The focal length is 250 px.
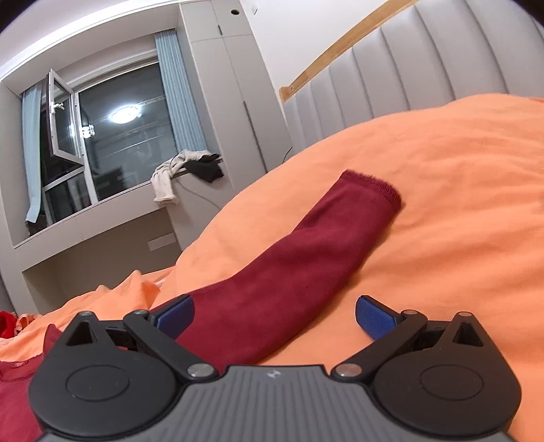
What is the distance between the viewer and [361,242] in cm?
16.4

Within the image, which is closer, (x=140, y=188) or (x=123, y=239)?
(x=140, y=188)

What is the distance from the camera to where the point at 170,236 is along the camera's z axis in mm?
2066

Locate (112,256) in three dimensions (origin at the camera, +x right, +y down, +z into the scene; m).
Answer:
(-1.429, 0.173, 1.881)

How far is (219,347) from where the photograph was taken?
0.167 meters

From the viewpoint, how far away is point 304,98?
1075 mm

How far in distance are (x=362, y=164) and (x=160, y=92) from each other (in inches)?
110.38

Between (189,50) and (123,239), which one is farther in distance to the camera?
(123,239)

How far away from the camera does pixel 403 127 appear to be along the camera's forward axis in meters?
0.230

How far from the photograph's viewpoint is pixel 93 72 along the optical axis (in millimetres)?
1643

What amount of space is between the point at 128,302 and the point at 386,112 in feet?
2.835

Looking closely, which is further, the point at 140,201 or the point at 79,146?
the point at 79,146

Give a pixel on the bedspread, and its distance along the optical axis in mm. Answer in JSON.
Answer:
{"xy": [442, 204], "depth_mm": 147}

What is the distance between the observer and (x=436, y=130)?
195 millimetres

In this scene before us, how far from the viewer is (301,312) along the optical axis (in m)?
0.159

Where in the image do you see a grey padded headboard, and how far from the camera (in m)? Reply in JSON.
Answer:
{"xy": [425, 68], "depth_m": 0.492}

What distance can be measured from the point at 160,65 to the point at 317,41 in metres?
1.607

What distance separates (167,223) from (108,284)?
80.0 cm

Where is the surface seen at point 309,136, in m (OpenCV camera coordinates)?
(0.169, -0.485, 1.139)
